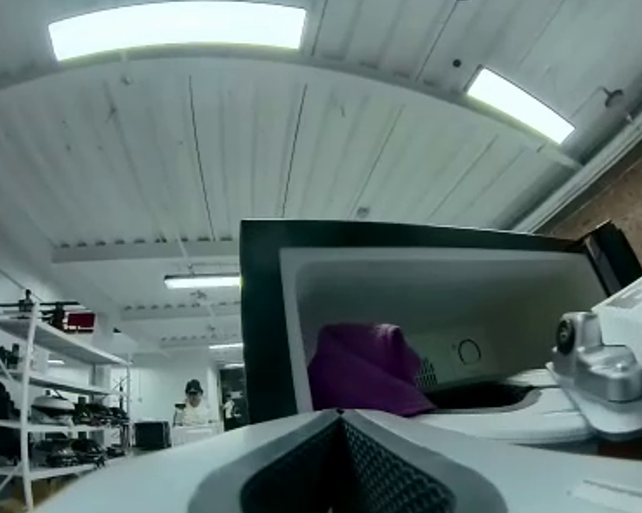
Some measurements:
From the lens, the spot at pixel (x=413, y=151) is about 2.09 m away.
Looking through the camera, the spot at pixel (x=524, y=108) is about 1.33 m away.
The picture puts the spot at pixel (x=366, y=123) at a depth of 1.82 m.
The spot at pixel (x=200, y=252) has a depth from the camera of 2.67 m.
